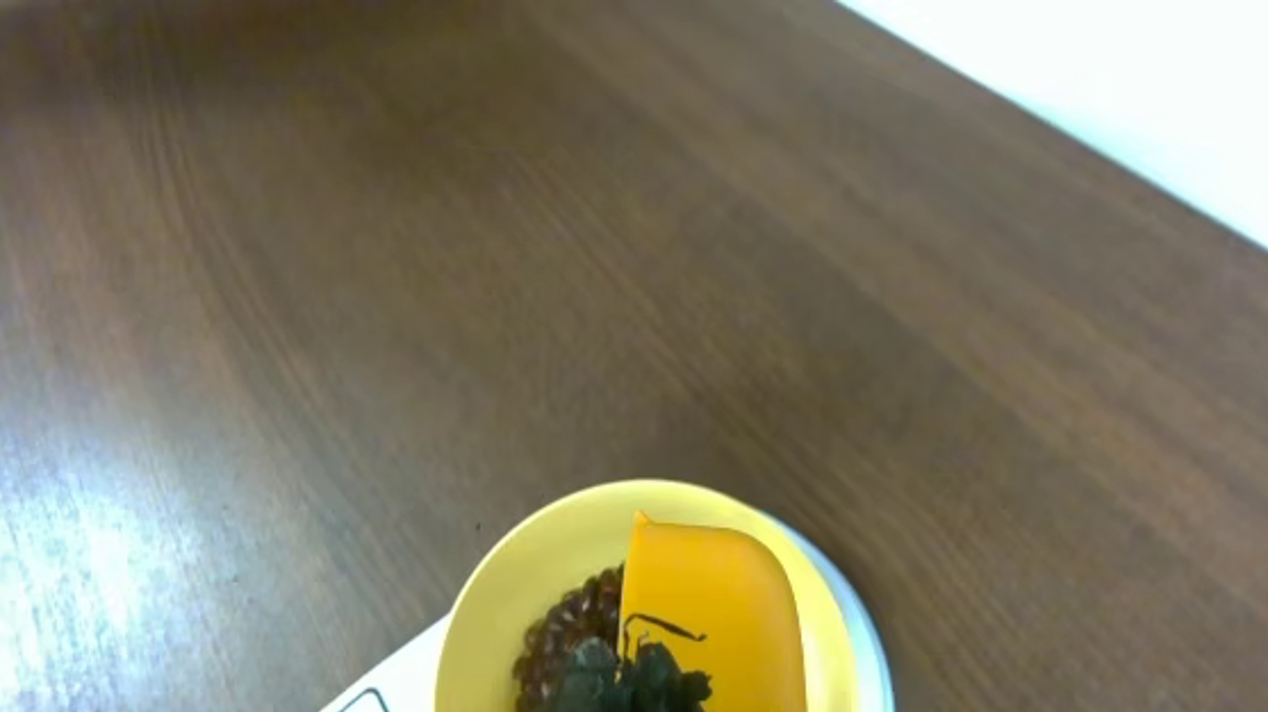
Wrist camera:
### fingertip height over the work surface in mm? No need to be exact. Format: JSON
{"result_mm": 198}

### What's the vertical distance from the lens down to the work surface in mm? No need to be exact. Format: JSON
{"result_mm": 296}

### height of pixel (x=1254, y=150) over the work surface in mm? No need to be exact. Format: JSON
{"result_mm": 37}

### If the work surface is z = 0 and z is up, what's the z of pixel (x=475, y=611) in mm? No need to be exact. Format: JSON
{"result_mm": 77}

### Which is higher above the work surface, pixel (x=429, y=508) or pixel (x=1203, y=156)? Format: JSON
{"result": "pixel (x=1203, y=156)"}

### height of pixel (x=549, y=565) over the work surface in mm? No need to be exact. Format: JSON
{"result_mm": 62}

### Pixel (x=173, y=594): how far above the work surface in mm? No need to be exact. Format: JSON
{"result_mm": 0}

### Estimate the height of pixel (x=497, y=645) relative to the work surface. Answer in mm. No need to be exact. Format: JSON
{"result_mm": 61}

